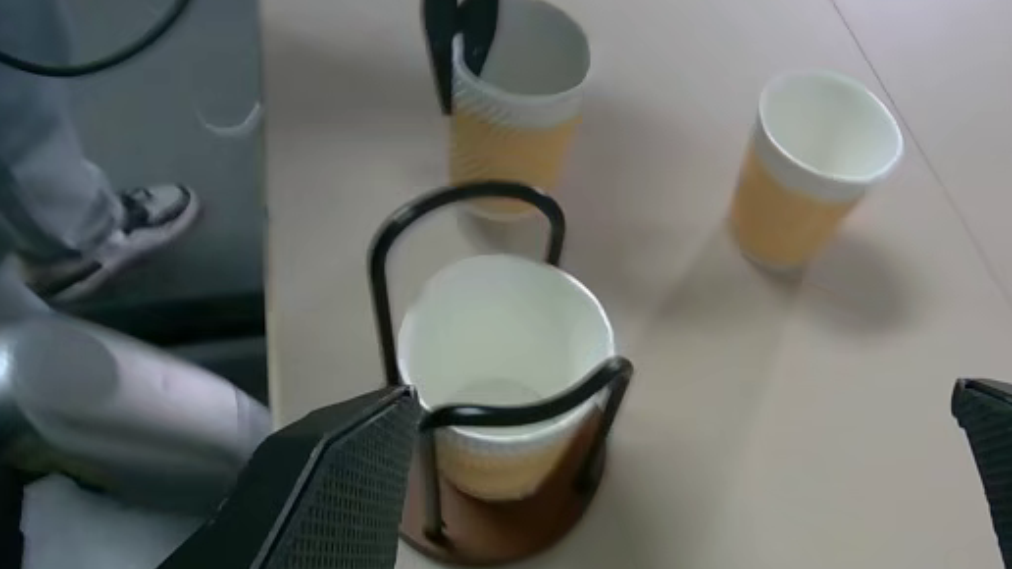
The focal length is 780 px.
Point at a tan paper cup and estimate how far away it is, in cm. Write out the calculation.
Pixel: (824, 144)
Edge pixels: (734, 233), (865, 89)
Size in pixels = √((865 − 734)² + (233 − 89)²) = 195 px
Physical size ≈ 9.8 cm
Distance from the camera = focal length × physical size / size in pixels = 780 × 9.8 / 195 = 39.2 cm
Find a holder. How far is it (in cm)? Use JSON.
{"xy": [481, 532], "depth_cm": 31.6}
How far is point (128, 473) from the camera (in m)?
0.459
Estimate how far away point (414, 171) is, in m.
0.415
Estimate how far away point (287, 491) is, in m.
0.071
